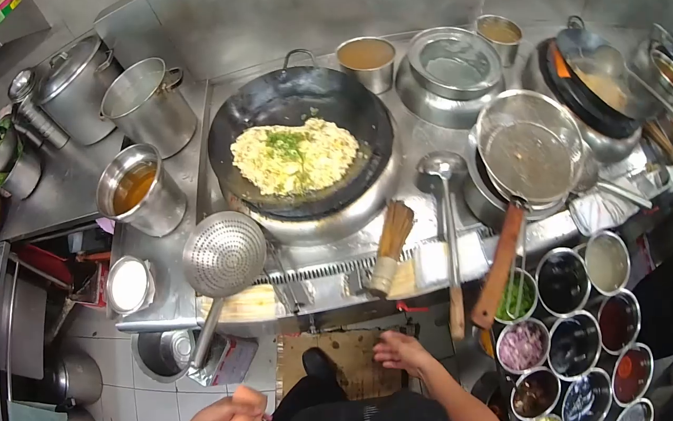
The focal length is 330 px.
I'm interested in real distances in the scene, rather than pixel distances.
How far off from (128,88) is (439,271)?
3.519 feet

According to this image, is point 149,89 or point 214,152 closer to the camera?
point 214,152

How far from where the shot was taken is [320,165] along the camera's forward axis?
767 millimetres

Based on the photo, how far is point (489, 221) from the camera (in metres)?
0.82

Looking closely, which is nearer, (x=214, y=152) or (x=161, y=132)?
(x=214, y=152)

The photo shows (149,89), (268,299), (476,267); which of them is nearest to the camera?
(476,267)

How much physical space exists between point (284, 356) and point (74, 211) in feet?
3.57

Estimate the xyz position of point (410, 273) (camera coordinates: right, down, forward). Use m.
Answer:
(0.174, 0.149, 0.744)

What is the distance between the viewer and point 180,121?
0.99 meters

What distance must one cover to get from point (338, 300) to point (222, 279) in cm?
31.8

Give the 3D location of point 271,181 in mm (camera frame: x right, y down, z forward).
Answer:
(-156, -70, 772)

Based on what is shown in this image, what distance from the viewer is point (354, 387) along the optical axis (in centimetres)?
131.5

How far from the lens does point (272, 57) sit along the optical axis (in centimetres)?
118.0

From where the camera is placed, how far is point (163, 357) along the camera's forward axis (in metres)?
1.07

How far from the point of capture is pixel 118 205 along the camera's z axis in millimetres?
815

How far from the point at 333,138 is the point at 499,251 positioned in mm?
477

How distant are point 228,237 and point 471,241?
61.8cm

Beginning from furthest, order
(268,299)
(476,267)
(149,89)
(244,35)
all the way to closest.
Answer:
(244,35) > (149,89) > (268,299) > (476,267)

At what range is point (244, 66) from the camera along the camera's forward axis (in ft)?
3.93

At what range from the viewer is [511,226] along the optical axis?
597 millimetres

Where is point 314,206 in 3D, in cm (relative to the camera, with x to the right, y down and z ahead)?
(-5.2, -0.9, 76.3)

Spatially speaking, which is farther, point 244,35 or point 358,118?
point 244,35

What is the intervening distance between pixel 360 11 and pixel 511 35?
1.920ft
